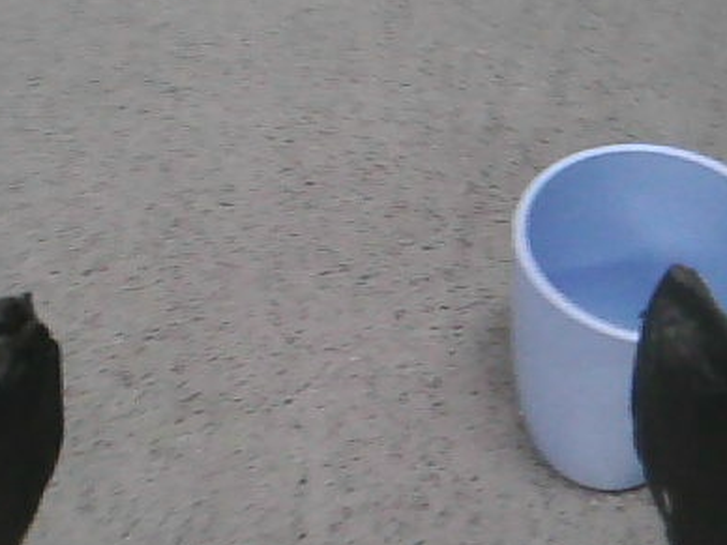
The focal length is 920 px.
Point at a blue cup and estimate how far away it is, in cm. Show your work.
Pixel: (608, 218)
Opposite edges: (523, 412), (720, 164)
Apparent size = √((720 - 523)² + (412 - 164)²) = 317 px
Real size ≈ 10.4 cm
Depth = focal length · real size / apparent size = 920 · 10.4 / 317 = 30.2 cm
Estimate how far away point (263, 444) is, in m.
0.34
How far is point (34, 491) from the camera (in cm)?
9.7
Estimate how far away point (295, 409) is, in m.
0.35
